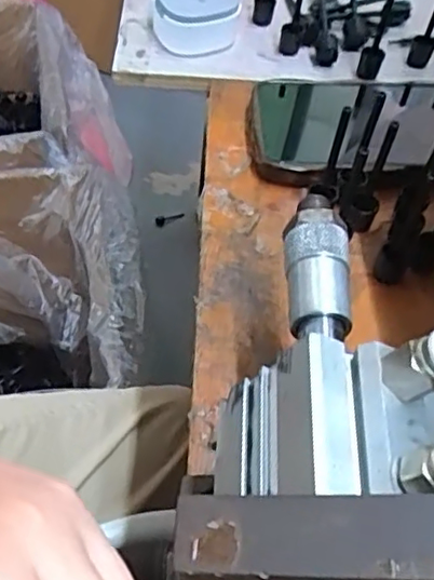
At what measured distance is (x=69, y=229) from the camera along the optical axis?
74.1cm

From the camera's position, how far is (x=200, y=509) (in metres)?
0.161

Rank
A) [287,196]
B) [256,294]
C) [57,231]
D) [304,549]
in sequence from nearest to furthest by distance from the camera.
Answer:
[304,549] < [256,294] < [287,196] < [57,231]

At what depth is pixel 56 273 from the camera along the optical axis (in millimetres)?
797

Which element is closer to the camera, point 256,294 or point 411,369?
point 411,369

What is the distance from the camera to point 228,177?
0.375m

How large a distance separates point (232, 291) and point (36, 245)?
1.718 feet

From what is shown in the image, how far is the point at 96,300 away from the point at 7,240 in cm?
21.6

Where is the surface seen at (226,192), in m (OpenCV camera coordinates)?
(0.003, -0.052, 0.364)

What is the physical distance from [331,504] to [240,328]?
157 millimetres

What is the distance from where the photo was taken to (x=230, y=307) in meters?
0.317

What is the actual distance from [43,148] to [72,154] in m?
0.037

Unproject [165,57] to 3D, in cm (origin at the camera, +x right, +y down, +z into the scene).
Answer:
(-3.6, -15.2, 43.9)

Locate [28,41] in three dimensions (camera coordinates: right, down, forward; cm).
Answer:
(-29.0, -37.5, 98.6)

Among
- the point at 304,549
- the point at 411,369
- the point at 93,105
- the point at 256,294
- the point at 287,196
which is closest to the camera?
the point at 304,549

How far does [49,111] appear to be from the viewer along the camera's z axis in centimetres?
82.6

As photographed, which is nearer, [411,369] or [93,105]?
[411,369]

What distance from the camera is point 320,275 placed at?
0.790 ft

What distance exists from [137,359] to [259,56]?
0.943 ft

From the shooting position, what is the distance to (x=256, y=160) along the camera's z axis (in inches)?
14.69

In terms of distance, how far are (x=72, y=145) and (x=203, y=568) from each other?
72.3 cm

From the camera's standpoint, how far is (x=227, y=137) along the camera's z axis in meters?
0.397
